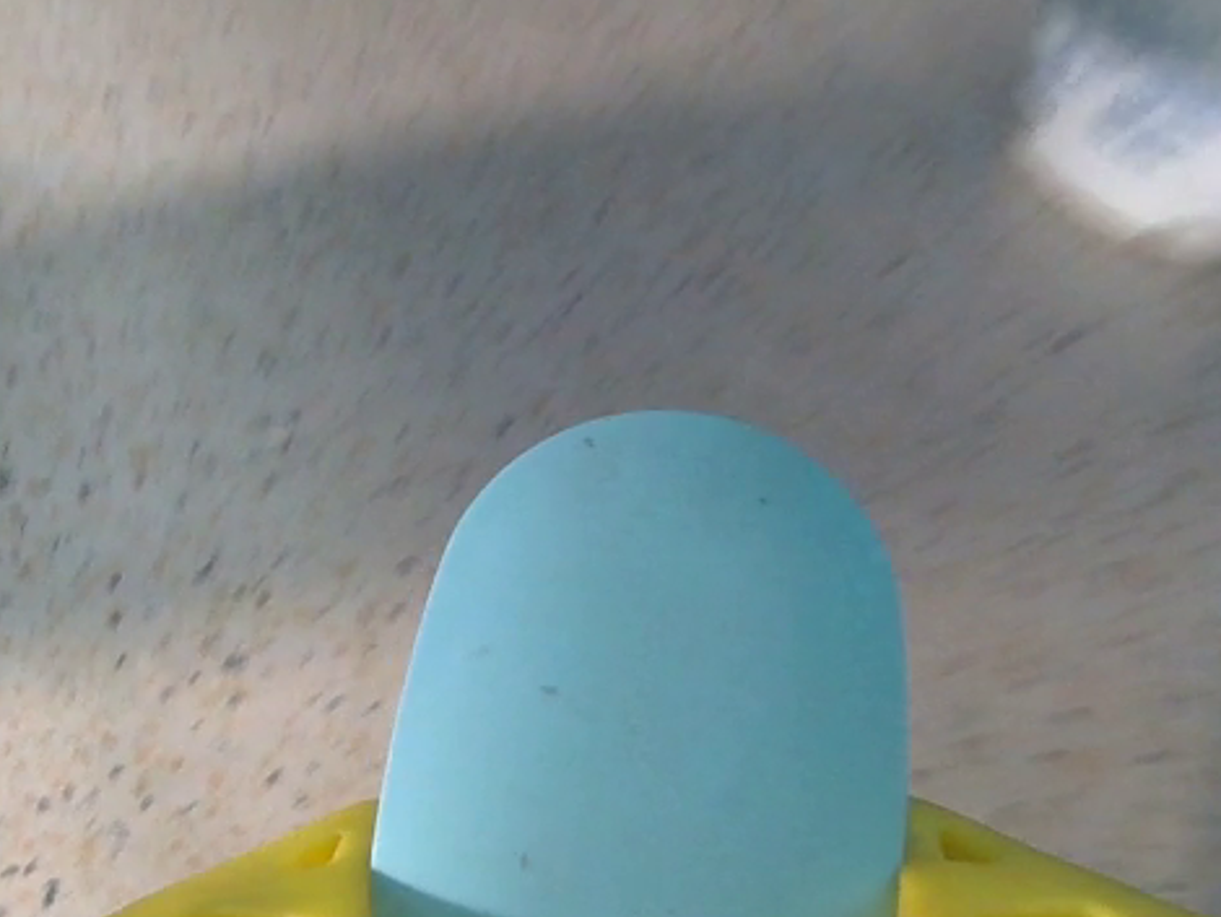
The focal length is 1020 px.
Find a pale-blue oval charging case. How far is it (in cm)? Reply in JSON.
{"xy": [640, 835], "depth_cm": 7.4}
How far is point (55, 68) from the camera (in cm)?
27.5
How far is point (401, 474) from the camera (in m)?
0.202
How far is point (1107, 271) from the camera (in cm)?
22.3
